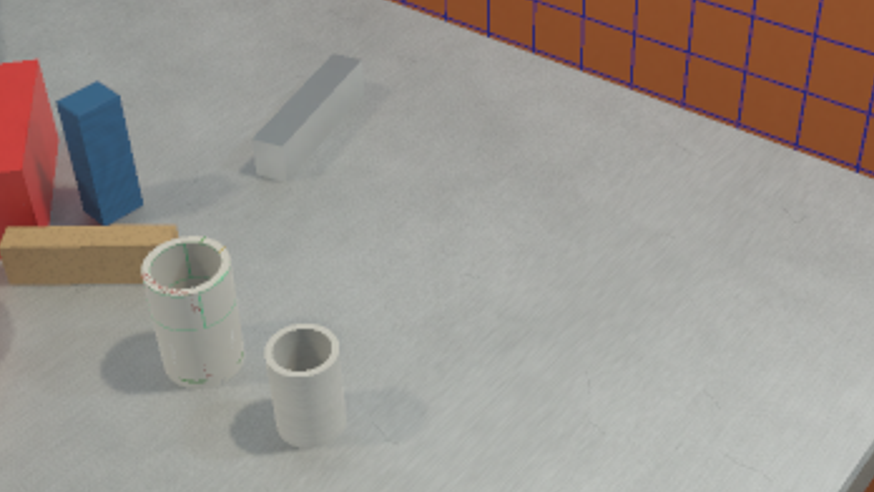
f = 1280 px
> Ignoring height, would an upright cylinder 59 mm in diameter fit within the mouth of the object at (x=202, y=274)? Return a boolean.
False
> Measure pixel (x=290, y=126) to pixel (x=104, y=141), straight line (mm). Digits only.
101
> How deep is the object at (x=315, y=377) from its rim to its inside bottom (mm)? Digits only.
38
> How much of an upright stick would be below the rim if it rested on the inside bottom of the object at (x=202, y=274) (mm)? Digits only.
48
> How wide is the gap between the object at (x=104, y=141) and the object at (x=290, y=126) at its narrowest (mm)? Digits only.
62
